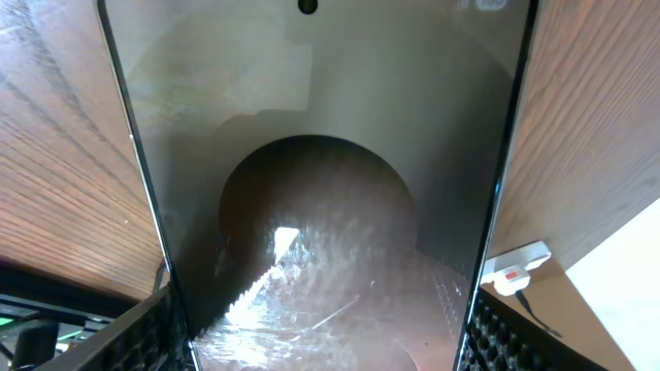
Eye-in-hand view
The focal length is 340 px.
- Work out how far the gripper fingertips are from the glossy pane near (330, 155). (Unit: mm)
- 46 mm
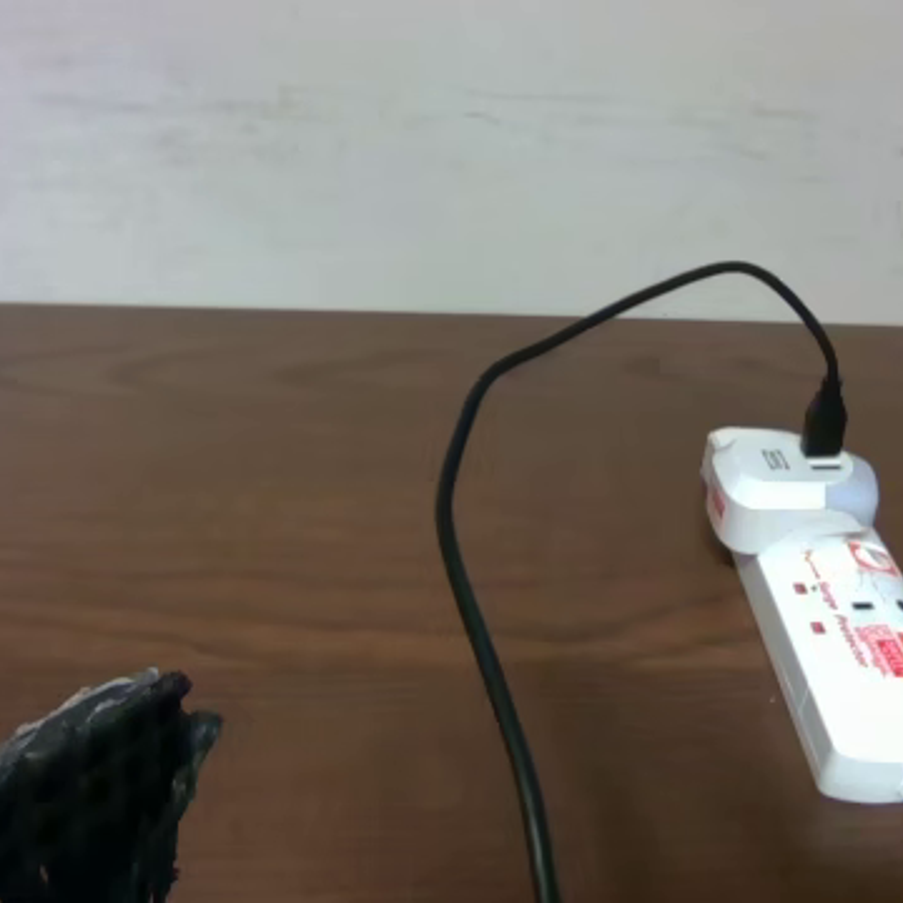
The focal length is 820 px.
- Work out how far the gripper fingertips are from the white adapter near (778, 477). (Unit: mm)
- 283 mm
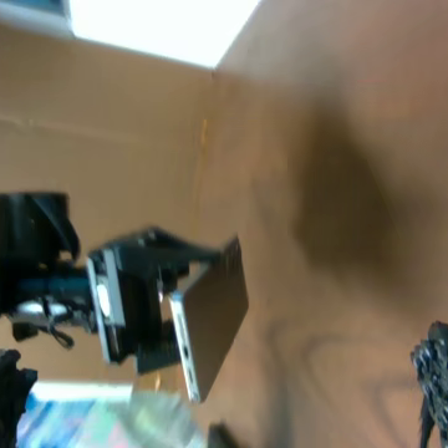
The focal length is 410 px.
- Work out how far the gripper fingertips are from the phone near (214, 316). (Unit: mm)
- 208 mm
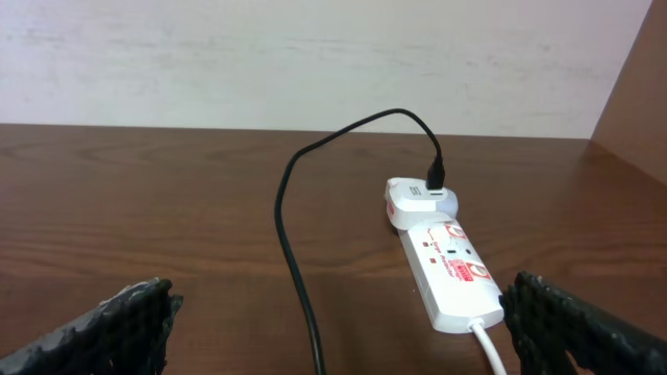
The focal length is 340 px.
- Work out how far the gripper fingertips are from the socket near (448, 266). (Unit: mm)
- 233 mm
